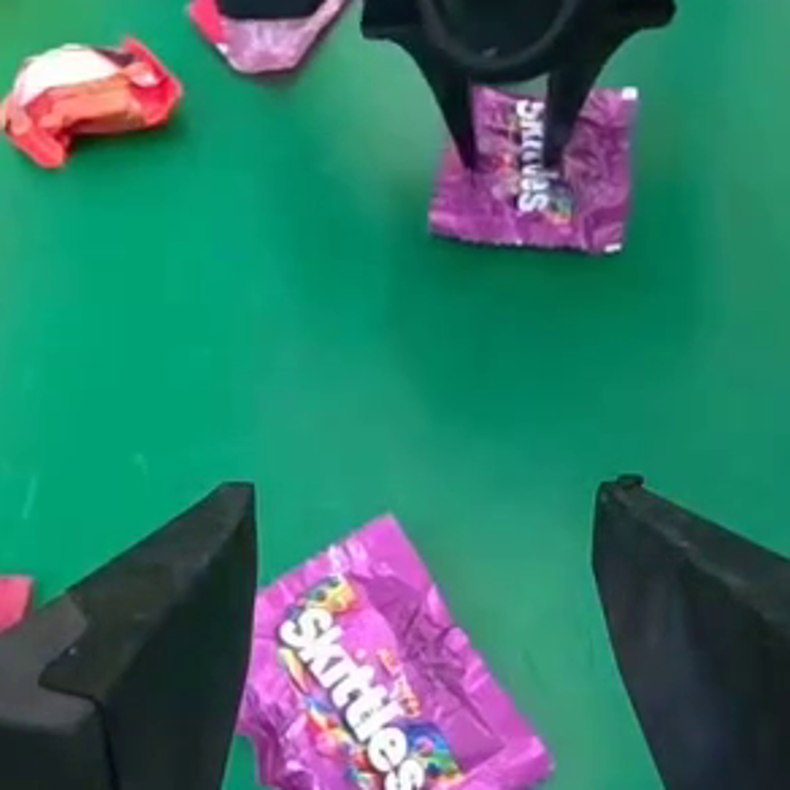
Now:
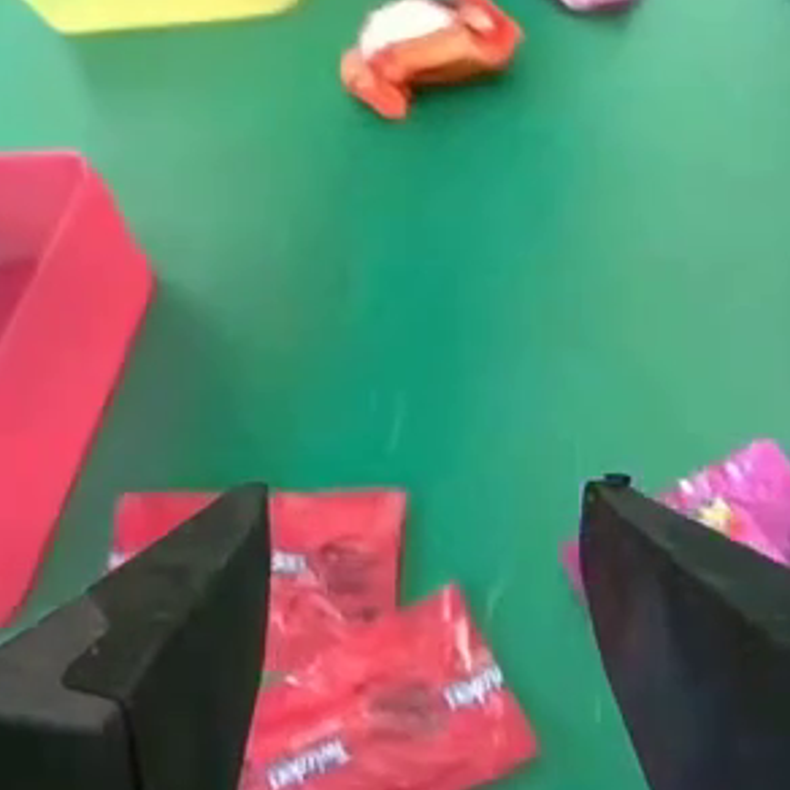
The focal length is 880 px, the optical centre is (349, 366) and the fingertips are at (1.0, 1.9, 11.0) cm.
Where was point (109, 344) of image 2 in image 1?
out of view
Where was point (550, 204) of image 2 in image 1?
[203, 266]
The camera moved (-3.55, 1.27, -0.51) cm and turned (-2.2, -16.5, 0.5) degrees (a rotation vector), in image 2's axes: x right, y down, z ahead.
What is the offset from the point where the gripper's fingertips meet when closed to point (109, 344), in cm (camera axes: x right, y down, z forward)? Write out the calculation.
In image 1: out of view, so can't triangulate
Depth by eye ≈ 35.3 cm
Right of the camera = (x - centre x) * depth / focal length = (109 - 349) * 35.3 / 880 = -9.6 cm
Down from the camera = (y - centre y) * depth / focal length = (344 - 366) * 35.3 / 880 = -0.9 cm
Offset = (right, down, depth) - fingertips = (-9.6, -0.9, 35.3) - (1.0, 1.9, 11.0) = (-10.6, -2.8, 24.3) cm
If I closed now, would that point be between the fingertips? no
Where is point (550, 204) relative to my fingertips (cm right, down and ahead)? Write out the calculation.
In image 1: (203, 266)
Lens distortion: small
With the camera's turn undone = (203, 266) rotated by (2.2, 16.5, -0.5) degrees = (457, 232)
Disparity in x = 457 - 550 = -93 px
Pixels from centre = 457 - 349 = 108 px
Depth = (focal length * move right - pixels from centre * move ahead) / disparity = (880 * (-3.55) - 108 * (-0.51)) / (-93) = (-3124 - (-55.08)) / (-93) = -3068.92 / (-93) = 33.0 cm
Right of the camera = (x - centre x) * depth / focal length = (550 - 349) * 33.0 / 880 = 7.5 cm
Down from the camera = (y - centre y) * depth / focal length = (204 - 366) * 33.0 / 880 = -6.1 cm
Offset = (right, down, depth) - fingertips = (7.5, -6.1, 33.0) - (1.0, 1.9, 11.0) = (6.5, -8.0, 22.0) cm
If I closed now, would that point be between the fingertips? no
